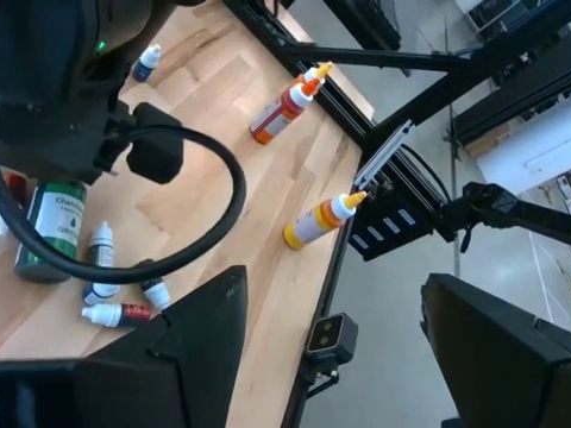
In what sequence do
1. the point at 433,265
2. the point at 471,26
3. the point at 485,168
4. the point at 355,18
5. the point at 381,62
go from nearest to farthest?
the point at 381,62, the point at 355,18, the point at 433,265, the point at 485,168, the point at 471,26

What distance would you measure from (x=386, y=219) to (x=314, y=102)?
284 mm

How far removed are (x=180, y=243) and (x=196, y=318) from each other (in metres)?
0.319

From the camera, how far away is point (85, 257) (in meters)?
0.315

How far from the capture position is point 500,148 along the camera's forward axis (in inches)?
143.28

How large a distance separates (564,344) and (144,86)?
1.498 feet

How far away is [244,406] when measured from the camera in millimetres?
350

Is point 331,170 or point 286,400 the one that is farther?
point 331,170

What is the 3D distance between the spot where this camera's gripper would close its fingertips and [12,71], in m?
0.144

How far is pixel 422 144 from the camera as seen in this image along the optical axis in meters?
3.072

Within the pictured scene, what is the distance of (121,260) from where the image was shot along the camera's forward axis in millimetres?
334

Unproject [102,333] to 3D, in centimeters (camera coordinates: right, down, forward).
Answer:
(-14.0, 9.2, 30.0)

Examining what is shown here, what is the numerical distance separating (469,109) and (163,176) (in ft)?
12.989

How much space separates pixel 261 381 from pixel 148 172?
223mm

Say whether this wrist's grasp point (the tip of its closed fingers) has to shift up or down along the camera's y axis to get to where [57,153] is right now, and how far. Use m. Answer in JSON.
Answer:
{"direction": "up", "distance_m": 0.052}

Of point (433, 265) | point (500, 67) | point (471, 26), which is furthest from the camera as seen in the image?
point (471, 26)

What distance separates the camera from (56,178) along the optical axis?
223 millimetres

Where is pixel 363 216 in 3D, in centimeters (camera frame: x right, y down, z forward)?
(16.5, 0.6, 81.0)

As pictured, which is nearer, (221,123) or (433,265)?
(221,123)

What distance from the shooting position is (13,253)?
0.285m

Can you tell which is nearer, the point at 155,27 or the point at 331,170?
the point at 155,27

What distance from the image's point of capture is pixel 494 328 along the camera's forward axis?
7.1cm

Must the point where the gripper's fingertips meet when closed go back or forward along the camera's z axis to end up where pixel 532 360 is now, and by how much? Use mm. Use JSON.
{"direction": "back", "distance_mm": 47}

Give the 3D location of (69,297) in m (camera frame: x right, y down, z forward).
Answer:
(-0.163, 0.063, 0.296)

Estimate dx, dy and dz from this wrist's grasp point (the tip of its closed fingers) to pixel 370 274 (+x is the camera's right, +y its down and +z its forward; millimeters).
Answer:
(419, 286, 1835)

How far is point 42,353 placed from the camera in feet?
0.886

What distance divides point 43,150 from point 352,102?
2.006 ft
